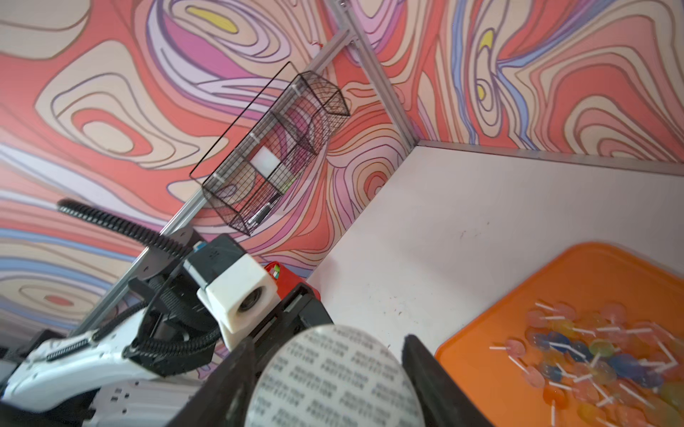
left/right shift for the orange tray at (595, 274) = right by 0.374 m
the orange tray at (595, 274) approach-axis distance ahead of gripper = 0.207 m
